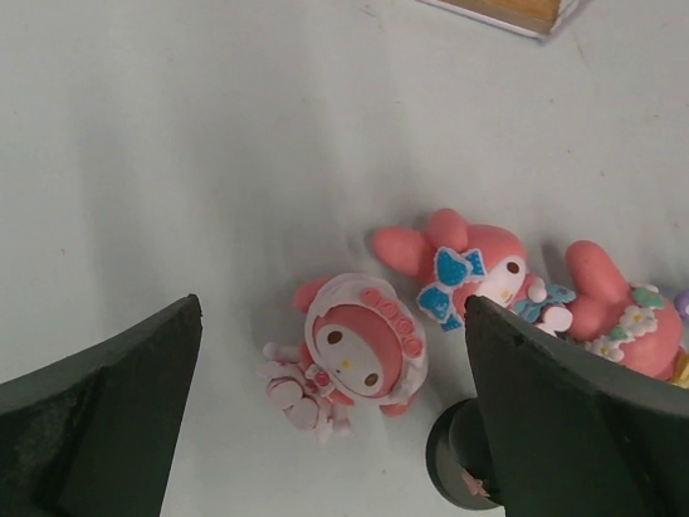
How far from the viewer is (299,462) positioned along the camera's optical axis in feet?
0.665

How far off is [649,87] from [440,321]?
15.9 cm

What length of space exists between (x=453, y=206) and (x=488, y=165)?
0.083 feet

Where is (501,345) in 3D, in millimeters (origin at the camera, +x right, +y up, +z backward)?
(37, -21, -118)

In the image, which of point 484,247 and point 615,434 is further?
point 484,247

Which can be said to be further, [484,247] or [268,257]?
[268,257]

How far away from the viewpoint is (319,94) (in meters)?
0.213

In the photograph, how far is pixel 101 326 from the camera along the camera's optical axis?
0.197 meters

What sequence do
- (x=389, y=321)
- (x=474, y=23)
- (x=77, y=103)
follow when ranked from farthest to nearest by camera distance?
(x=474, y=23) → (x=77, y=103) → (x=389, y=321)

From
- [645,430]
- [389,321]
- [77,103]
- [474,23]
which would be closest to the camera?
[645,430]

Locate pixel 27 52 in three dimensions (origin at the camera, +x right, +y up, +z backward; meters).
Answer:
(-0.133, 0.086, -0.200)

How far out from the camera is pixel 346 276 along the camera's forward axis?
0.184m

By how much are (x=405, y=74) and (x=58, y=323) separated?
0.591 ft

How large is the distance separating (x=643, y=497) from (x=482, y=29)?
21.0 centimetres

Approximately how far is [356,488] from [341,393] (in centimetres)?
5.5

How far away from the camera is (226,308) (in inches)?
7.98

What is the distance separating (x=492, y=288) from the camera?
0.176 m

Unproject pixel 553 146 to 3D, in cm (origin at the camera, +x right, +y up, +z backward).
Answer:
(9.5, 5.1, -22.4)

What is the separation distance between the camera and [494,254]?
7.01 inches

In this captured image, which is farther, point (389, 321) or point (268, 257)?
point (268, 257)

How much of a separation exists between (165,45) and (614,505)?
0.218m

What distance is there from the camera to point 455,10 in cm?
22.0

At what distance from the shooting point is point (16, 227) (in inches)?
7.68
